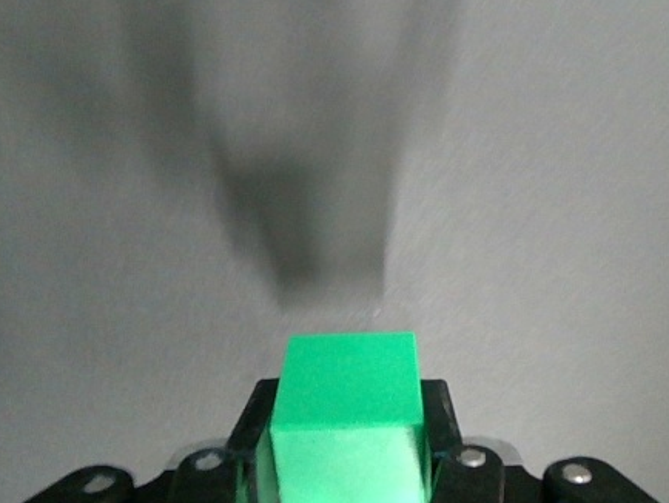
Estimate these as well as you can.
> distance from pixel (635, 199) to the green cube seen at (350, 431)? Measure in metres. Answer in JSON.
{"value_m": 0.117}
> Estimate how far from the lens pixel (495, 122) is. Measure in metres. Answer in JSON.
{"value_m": 0.167}
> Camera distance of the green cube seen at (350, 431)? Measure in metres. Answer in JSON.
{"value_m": 0.135}
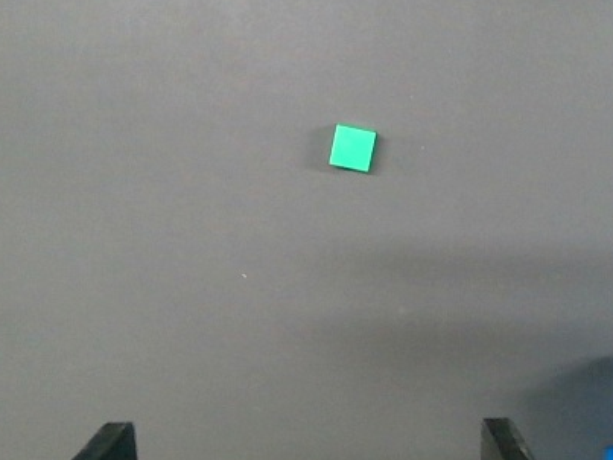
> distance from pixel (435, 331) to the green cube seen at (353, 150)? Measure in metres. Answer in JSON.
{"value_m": 0.204}
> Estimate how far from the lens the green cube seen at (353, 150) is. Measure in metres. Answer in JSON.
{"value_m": 0.520}
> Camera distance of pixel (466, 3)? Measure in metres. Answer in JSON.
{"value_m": 0.514}
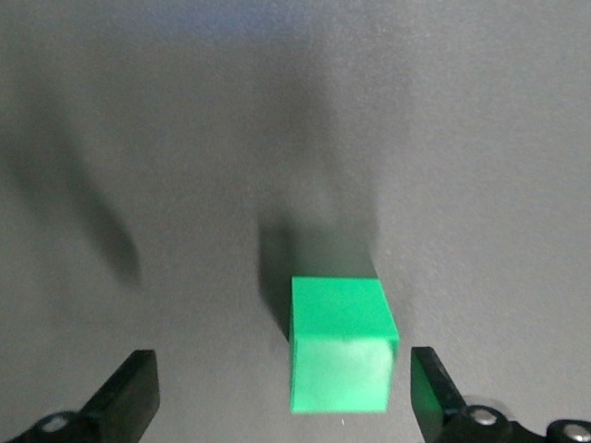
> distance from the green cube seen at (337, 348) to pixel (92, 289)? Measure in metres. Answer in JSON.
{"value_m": 0.095}
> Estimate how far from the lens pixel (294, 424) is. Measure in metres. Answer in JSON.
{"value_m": 0.202}
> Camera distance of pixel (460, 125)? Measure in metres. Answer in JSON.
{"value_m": 0.142}
